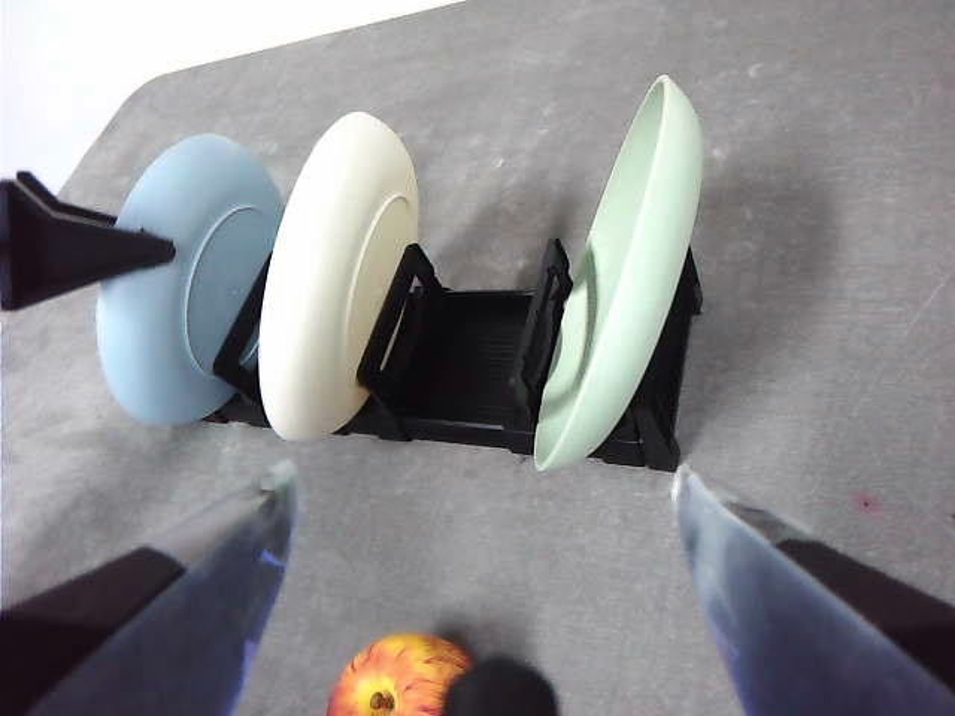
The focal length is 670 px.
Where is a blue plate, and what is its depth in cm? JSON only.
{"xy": [179, 297], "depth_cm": 40.2}
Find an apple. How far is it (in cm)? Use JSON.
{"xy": [396, 680], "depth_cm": 30.5}
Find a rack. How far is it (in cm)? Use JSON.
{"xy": [479, 360], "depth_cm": 46.5}
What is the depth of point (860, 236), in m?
0.405
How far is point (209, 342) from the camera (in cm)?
43.9
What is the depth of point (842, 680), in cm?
8.5
